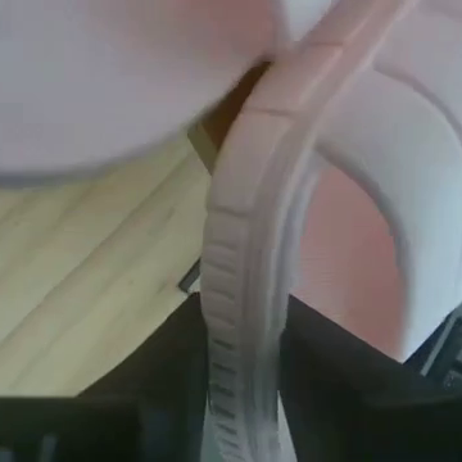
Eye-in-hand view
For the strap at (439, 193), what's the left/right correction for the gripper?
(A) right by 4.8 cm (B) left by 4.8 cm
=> (A)
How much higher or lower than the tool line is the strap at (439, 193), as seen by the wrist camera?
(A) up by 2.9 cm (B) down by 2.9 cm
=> (A)
